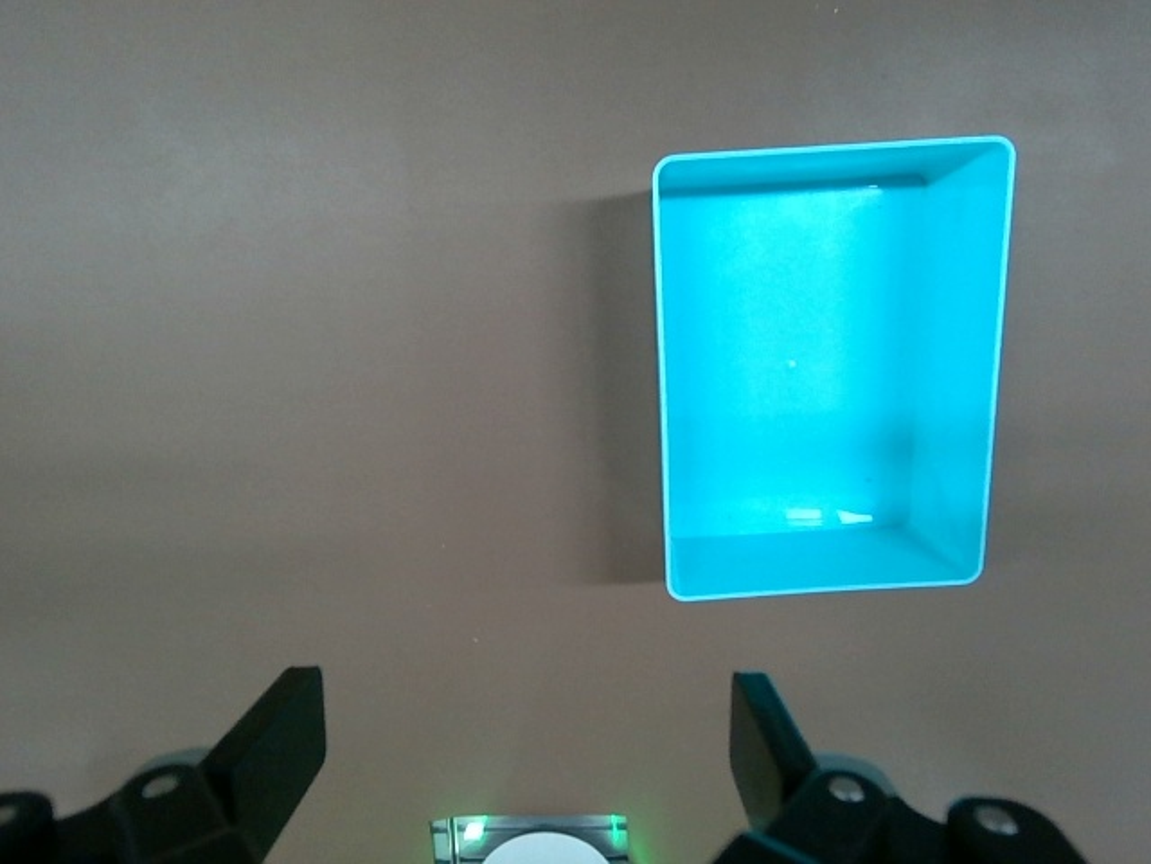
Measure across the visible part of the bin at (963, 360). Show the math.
Physical size ≈ 32.5 cm
Edge pixels: (832, 147), (847, 590)
Size in the image = √((847 − 832)² + (590 − 147)²) = 443 px
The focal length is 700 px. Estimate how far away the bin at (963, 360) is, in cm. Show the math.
Distance from the camera = focal length × physical size ÷ size in the image = 700 × 32.5 ÷ 443 = 51.4 cm
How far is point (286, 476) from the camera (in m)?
0.610
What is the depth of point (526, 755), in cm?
67.4
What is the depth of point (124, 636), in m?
0.644
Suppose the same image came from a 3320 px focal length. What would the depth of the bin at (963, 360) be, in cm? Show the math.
Distance from the camera = focal length × physical size ÷ size in the image = 3320 × 32.5 ÷ 443 = 243.6 cm
